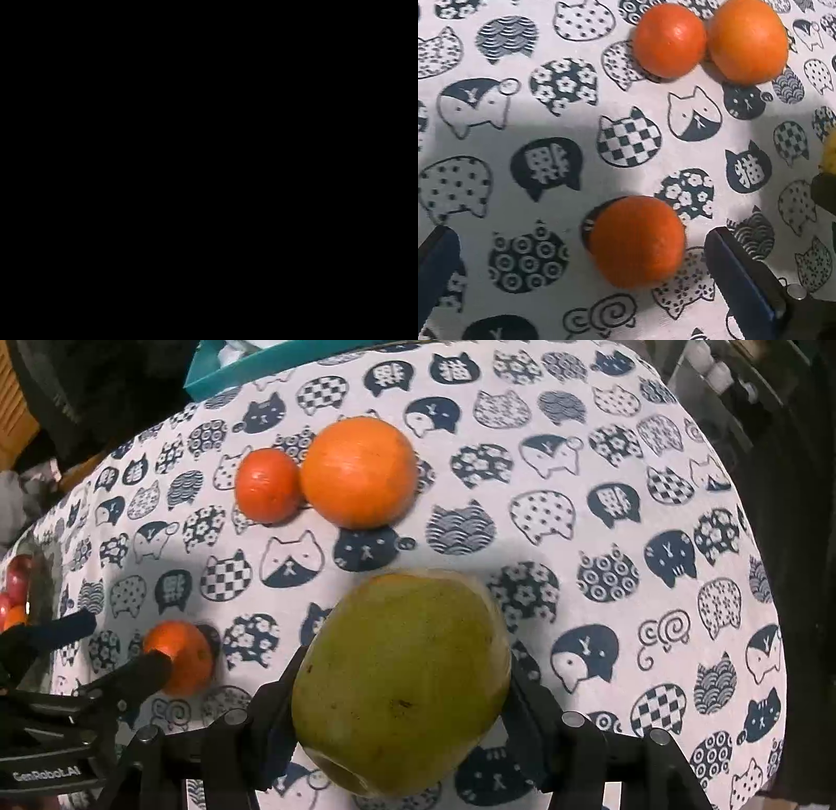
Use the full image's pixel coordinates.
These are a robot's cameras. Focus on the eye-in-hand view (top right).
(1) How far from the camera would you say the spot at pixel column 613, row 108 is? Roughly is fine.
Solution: 0.17 m
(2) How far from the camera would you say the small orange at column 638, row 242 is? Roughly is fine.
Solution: 0.12 m
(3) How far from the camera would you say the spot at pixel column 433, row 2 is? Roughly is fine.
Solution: 0.14 m
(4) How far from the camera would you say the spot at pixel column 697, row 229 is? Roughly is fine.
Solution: 0.17 m
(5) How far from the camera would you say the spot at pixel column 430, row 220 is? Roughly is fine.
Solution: 0.12 m
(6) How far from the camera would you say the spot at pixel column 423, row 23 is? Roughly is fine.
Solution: 0.14 m
